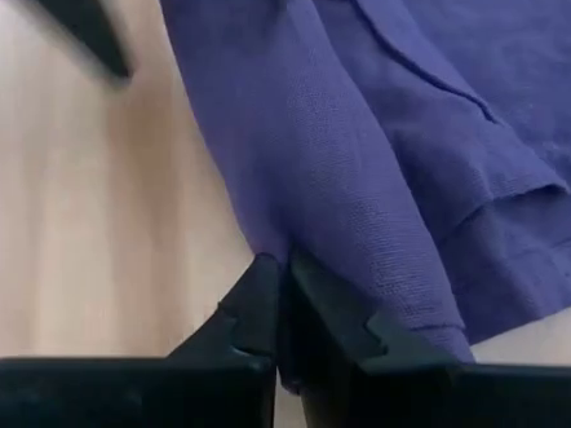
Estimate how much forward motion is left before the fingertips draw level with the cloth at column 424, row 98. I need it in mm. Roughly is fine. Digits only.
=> 28
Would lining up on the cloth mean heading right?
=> yes
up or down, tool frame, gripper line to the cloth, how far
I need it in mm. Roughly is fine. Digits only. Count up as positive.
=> 40
